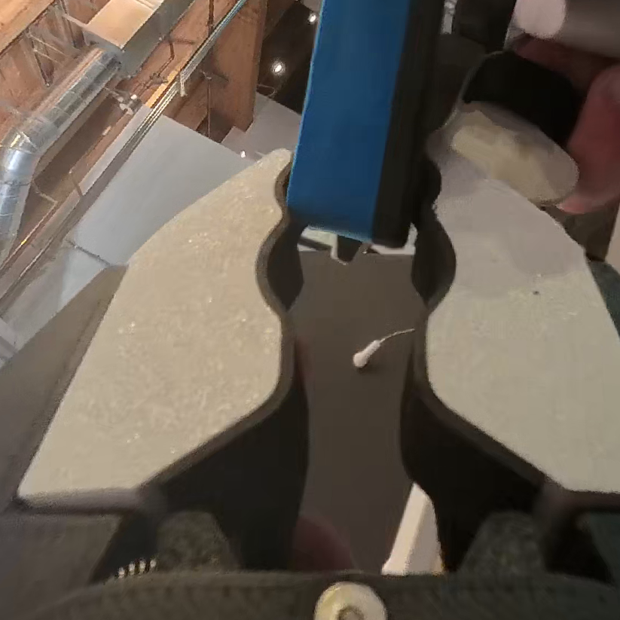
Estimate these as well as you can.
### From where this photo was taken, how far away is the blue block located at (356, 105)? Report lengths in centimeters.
10.0

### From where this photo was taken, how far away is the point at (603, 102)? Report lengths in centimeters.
16.4

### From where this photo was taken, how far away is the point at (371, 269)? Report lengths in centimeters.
49.8

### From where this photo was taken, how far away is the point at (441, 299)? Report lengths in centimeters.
8.7

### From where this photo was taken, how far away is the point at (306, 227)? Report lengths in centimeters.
10.8

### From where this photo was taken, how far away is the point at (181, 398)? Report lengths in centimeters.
7.6

